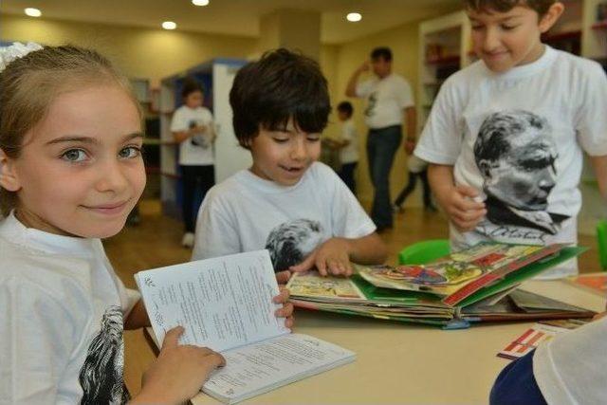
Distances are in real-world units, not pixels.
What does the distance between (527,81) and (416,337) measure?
715 millimetres

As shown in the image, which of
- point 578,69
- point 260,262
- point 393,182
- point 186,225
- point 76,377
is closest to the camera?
point 76,377

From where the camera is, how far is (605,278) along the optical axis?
3.63 feet

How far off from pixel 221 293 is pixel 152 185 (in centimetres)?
716

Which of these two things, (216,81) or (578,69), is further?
(216,81)

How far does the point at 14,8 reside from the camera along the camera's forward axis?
272 inches

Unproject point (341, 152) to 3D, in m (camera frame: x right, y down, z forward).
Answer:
(0.47, -0.61, 6.55)

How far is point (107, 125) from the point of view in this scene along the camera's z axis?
2.16 ft

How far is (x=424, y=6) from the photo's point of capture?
6480 mm

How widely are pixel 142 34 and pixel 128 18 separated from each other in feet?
1.98

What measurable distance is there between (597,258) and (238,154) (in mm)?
2714

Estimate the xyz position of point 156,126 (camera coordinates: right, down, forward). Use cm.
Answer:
(-189, -97, 695)

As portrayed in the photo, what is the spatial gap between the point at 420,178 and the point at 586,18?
9.00 ft

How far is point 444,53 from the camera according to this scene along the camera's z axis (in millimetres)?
6484

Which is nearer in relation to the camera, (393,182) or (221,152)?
(221,152)

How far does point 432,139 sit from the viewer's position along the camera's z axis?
134 centimetres

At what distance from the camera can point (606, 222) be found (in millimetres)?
1503

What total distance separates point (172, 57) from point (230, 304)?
8.02 metres

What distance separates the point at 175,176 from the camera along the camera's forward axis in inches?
226

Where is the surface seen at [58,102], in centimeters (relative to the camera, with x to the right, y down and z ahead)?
(-29, -12, 64)

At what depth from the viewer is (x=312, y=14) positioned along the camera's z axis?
675 centimetres

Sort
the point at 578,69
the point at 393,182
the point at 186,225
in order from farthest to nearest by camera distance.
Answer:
the point at 393,182 → the point at 186,225 → the point at 578,69
